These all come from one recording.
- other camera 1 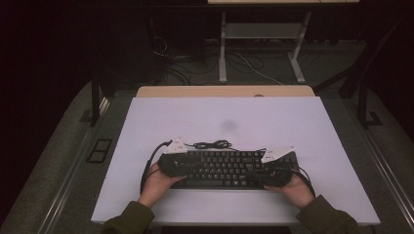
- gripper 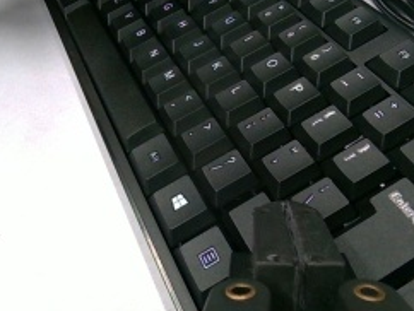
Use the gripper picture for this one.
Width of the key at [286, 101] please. Approx. 1.7 cm
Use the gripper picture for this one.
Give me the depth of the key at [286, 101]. Approx. 13.9 cm
